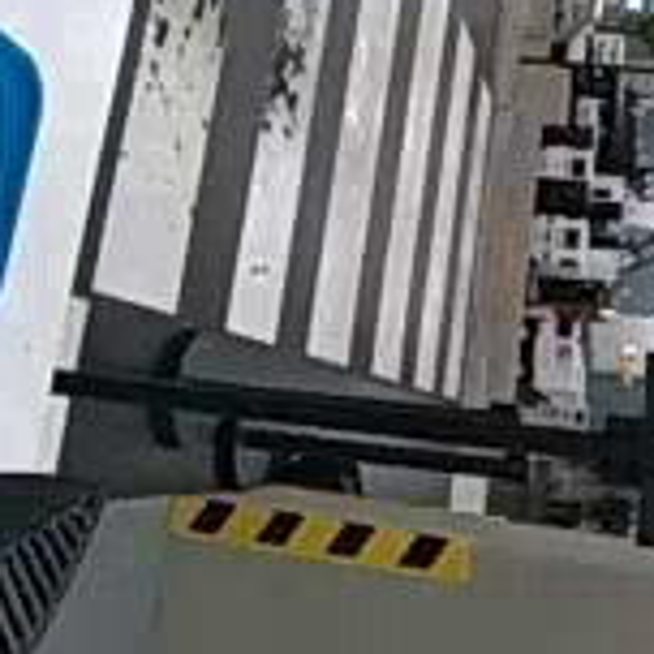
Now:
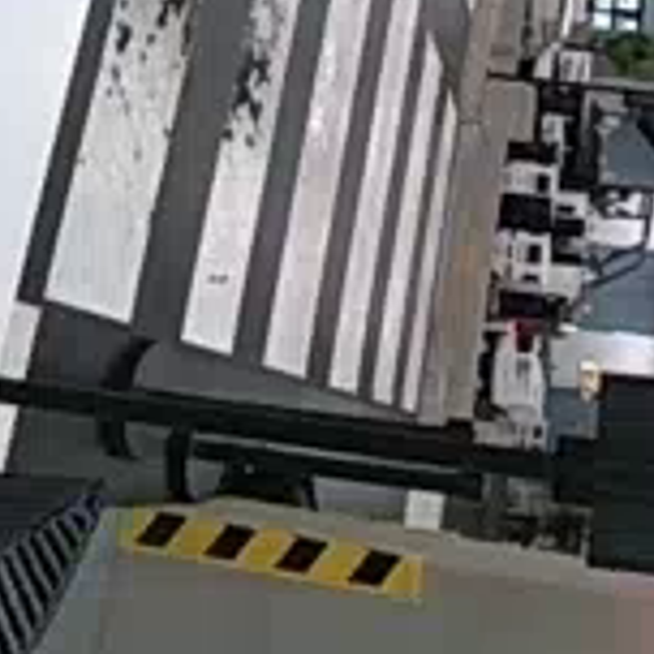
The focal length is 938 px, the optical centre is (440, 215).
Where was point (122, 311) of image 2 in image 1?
[168, 303]
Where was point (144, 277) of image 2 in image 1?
[187, 269]
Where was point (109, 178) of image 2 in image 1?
[151, 172]
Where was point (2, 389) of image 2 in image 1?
[57, 379]
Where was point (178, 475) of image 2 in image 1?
[226, 463]
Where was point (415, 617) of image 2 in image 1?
[464, 600]
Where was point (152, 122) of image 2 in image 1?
[191, 116]
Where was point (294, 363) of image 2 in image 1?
[337, 351]
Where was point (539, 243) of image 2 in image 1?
[577, 227]
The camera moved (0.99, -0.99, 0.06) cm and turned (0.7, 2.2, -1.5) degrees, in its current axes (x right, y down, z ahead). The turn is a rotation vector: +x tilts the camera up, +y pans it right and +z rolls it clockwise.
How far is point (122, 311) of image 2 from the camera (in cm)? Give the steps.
Match in image 1: (168, 303)
Lens distortion: small
With the camera's turn undone = (168, 303) rotated by (-0.7, -2.2, 1.5) degrees = (126, 308)
Disparity in x = 126 − 122 = 4 px, too small to triangulate
Depth ≈ 233.2 cm
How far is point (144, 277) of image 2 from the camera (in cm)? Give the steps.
Match in image 1: (187, 269)
Lens distortion: small
With the camera's turn undone = (187, 269) rotated by (-0.7, -2.2, 1.5) degrees = (146, 274)
Disparity in y = 274 − 277 = -3 px, too small to triangulate
Depth ≈ 241.3 cm
